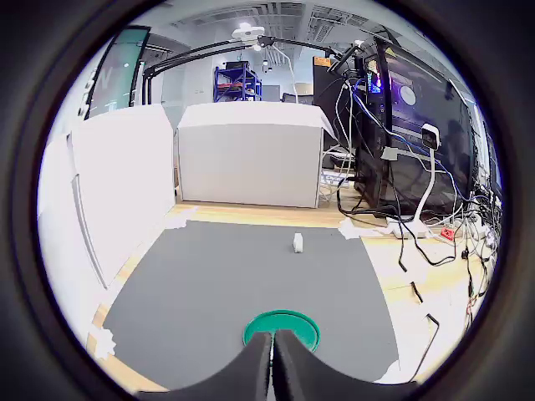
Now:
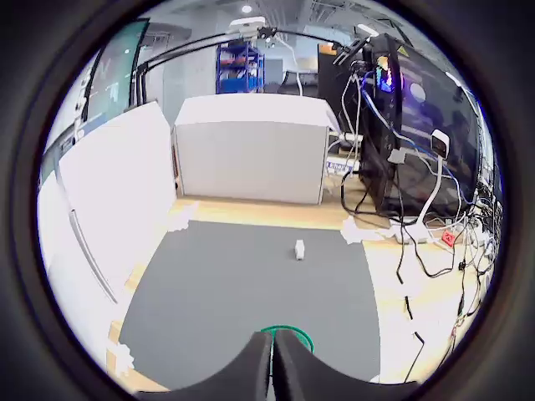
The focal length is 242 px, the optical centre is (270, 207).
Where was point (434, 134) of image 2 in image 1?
[424, 127]
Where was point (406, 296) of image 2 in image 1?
[412, 282]
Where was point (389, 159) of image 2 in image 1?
[383, 156]
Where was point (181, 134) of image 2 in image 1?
[183, 136]
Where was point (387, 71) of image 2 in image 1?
[376, 73]
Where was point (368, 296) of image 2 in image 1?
[372, 284]
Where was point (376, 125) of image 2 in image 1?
[369, 130]
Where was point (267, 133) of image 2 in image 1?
[265, 136]
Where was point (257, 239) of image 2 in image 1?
[255, 235]
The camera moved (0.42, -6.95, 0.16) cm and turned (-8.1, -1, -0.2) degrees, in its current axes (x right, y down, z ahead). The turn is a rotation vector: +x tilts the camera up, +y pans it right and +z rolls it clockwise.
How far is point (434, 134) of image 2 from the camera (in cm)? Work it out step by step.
Same point in image 1: (424, 127)
Lens distortion: too large to triangulate
Depth ~ 32.7 cm
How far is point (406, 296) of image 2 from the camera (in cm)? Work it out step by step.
Same point in image 1: (412, 282)
Lens distortion: too large to triangulate
Depth ~ 29.4 cm
